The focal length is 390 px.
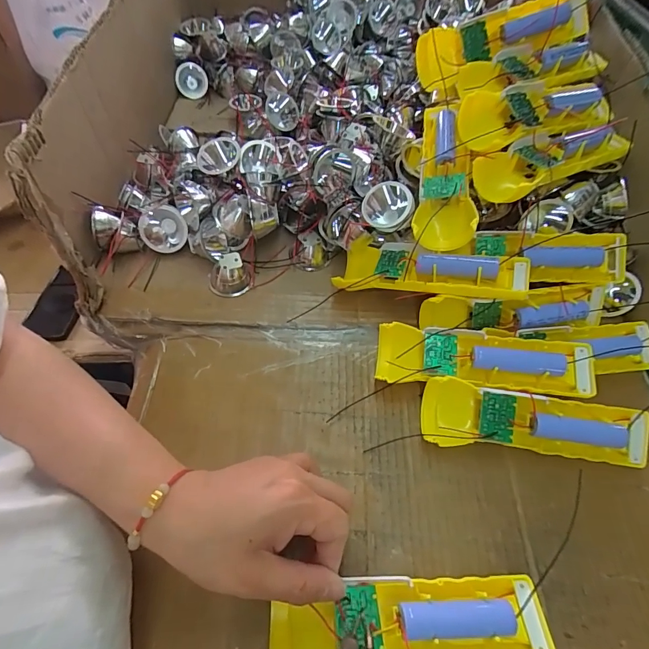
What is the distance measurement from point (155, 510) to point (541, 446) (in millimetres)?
258

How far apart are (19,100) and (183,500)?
142.2cm

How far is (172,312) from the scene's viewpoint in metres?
0.346

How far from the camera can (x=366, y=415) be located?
31.4 centimetres

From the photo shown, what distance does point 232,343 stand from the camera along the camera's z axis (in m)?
0.347

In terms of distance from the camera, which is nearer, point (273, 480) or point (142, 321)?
point (273, 480)

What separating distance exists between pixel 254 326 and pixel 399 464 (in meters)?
0.169

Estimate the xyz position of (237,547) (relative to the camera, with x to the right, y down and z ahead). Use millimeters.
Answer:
(-45, 116, 198)

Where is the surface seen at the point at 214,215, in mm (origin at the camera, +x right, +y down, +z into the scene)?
(-103, -101, 364)

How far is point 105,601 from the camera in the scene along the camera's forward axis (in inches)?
7.85

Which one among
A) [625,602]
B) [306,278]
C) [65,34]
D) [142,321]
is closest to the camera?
[625,602]

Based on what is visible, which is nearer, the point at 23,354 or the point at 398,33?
the point at 23,354

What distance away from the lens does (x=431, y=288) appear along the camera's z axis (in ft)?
1.064

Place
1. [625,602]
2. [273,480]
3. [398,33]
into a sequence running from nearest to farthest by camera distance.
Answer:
1. [273,480]
2. [625,602]
3. [398,33]

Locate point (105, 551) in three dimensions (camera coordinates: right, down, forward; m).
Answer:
(-0.124, 0.128, 0.215)

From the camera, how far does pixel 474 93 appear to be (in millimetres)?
315

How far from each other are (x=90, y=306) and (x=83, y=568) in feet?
0.698

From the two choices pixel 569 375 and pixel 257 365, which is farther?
pixel 257 365

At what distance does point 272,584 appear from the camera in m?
0.201

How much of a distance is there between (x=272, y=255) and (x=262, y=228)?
1.24 inches

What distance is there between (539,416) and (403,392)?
0.324ft

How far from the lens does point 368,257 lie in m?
0.376

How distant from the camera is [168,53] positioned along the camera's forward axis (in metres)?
0.493
